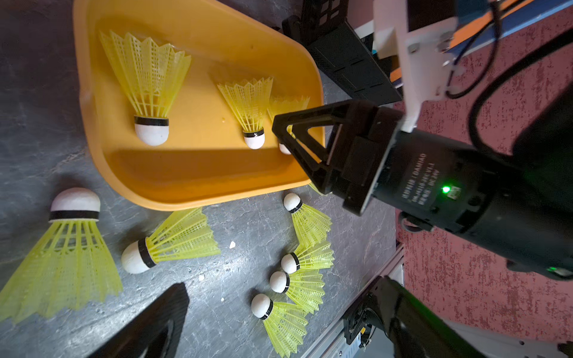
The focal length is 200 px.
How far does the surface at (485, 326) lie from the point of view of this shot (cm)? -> 60.2
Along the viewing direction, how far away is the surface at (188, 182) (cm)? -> 21.9
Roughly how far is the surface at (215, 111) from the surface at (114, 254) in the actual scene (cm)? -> 16.7
